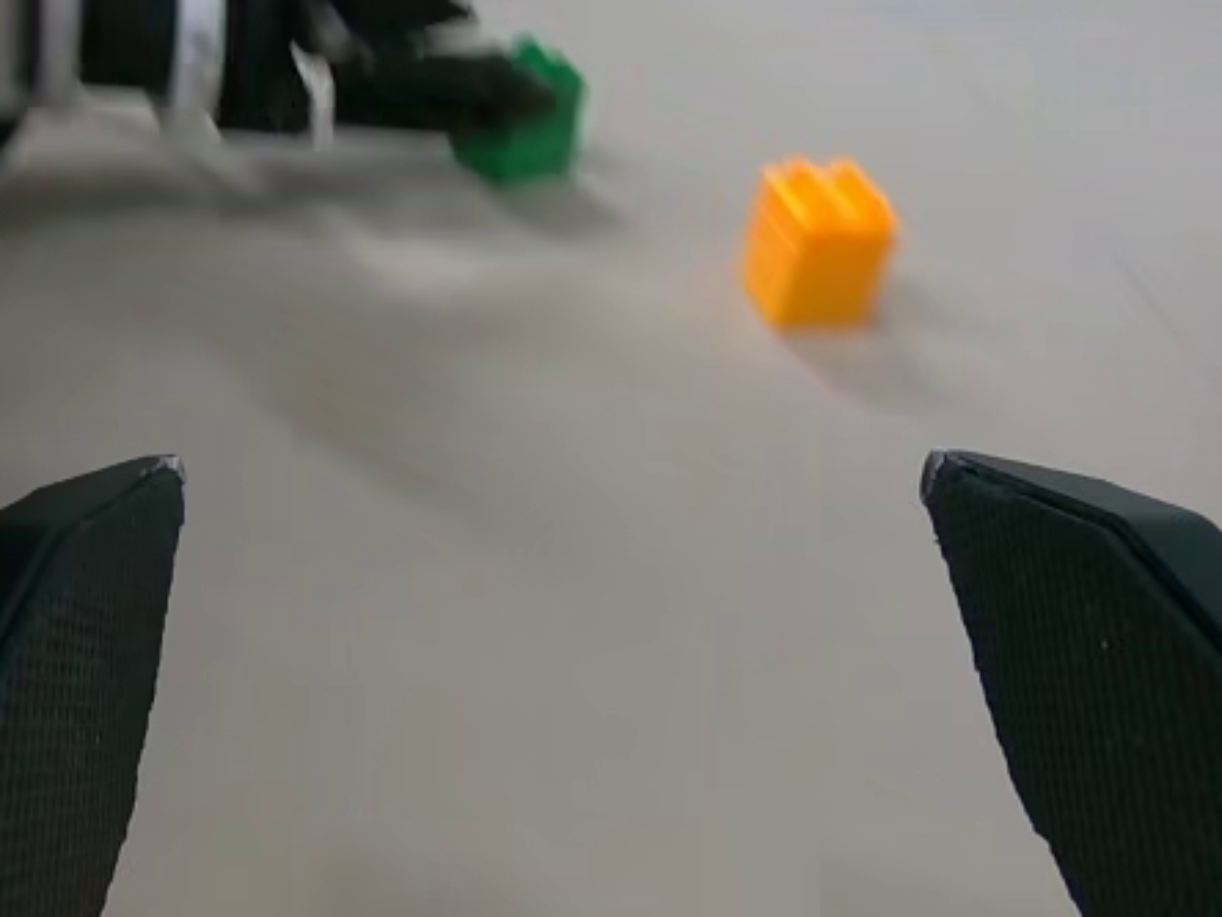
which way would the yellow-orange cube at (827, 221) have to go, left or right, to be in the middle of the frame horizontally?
left
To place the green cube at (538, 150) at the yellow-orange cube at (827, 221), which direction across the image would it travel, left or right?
right
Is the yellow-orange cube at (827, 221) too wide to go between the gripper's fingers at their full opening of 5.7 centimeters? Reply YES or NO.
NO
